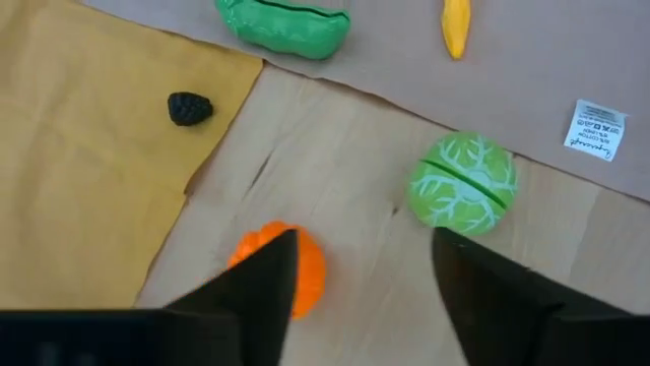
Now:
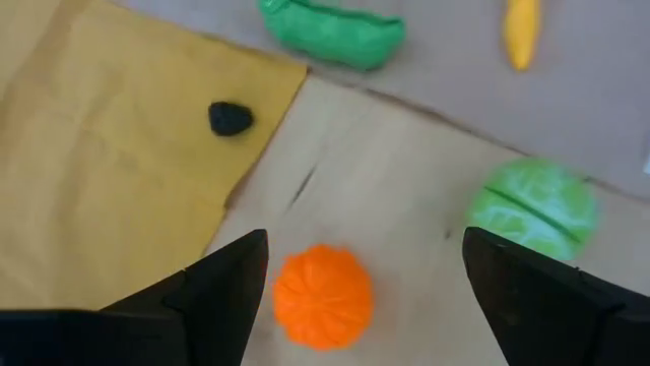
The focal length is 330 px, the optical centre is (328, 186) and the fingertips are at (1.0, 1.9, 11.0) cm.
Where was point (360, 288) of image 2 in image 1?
[314, 261]
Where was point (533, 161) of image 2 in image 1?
[462, 134]
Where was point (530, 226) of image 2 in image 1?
[459, 190]
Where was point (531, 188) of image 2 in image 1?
[459, 157]
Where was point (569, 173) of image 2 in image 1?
[493, 143]
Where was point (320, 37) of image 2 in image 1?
[273, 30]
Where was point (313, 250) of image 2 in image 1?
[267, 227]
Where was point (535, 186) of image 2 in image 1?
[463, 155]
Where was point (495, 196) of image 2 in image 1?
[428, 166]
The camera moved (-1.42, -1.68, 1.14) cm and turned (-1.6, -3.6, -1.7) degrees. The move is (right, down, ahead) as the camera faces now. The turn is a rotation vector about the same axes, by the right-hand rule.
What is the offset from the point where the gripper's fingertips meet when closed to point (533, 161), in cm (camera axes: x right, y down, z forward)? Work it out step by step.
In image 1: (462, 134)
Lens distortion: small
Without the rotation = (462, 134) rotated by (1.6, 3.6, 1.7) degrees = (489, 127)
Parallax in x = 489 - 533 = -44 px
Pixels from centre = 489 - 328 = 161 px
Depth = (focal length * move right - pixels from centre * move ahead) / parallax = (330 * (-1.42) - 161 * 1.14) / (-44) = (-468.6 - 183.54) / (-44) = -652.14 / (-44) = 14.8 cm
Right of the camera = (x - centre x) * depth / focal length = (533 - 328) * 14.8 / 330 = 9.2 cm
Down from the camera = (y - centre y) * depth / focal length = (161 - 186) * 14.8 / 330 = -1.1 cm
Offset = (right, down, depth) - fingertips = (9.2, -1.1, 14.8) - (1.0, 1.9, 11.0) = (8.2, -3.0, 3.8) cm
Between the fingers? no
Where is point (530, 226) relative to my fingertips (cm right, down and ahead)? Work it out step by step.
In image 1: (459, 190)
Lens distortion: small
Without the rotation = (459, 190) rotated by (1.6, 3.6, 1.7) degrees = (484, 185)
Parallax in x = 484 - 530 = -46 px
Pixels from centre = 484 - 328 = 156 px
Depth = (focal length * move right - pixels from centre * move ahead) / parallax = (330 * (-1.42) - 156 * 1.14) / (-46) = (-468.6 - 177.84) / (-46) = -646.44 / (-46) = 14.1 cm
Right of the camera = (x - centre x) * depth / focal length = (530 - 328) * 14.1 / 330 = 8.6 cm
Down from the camera = (y - centre y) * depth / focal length = (226 - 186) * 14.1 / 330 = 1.7 cm
Offset = (right, down, depth) - fingertips = (8.6, 1.7, 14.1) - (1.0, 1.9, 11.0) = (7.6, -0.2, 3.1) cm
Between the fingers? no
